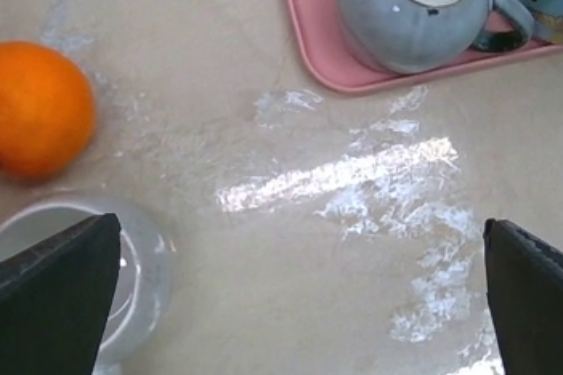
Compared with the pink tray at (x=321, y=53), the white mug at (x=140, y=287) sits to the left in the photo.
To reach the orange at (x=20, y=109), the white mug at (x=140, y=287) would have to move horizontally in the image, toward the left.
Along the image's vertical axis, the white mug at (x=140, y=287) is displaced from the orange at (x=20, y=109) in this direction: down.
